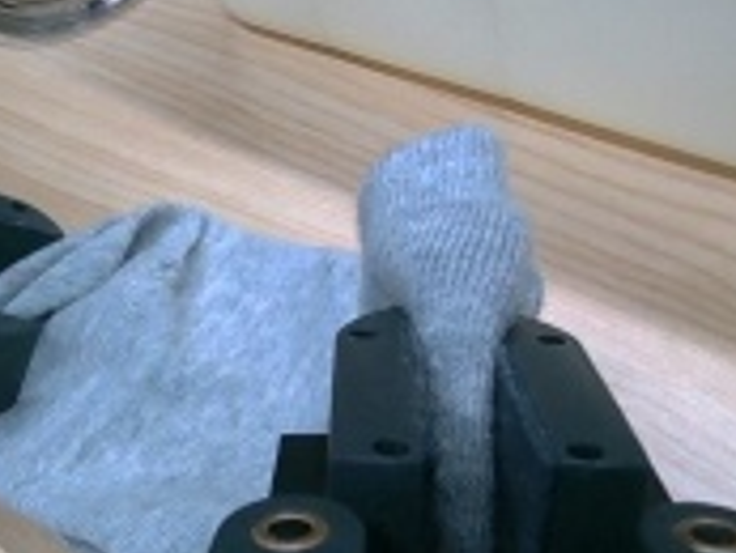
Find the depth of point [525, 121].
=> Approx. 22.3 cm
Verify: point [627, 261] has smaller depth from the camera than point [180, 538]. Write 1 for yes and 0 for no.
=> 0
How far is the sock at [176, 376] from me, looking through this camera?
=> Approx. 17.8 cm
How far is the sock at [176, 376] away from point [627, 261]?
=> Approx. 9.2 cm
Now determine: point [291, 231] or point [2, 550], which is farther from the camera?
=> Point [291, 231]
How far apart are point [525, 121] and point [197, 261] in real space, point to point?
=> Approx. 8.4 cm
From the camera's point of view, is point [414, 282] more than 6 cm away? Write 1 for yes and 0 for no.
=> 1
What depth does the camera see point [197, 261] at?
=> Approx. 19.8 cm
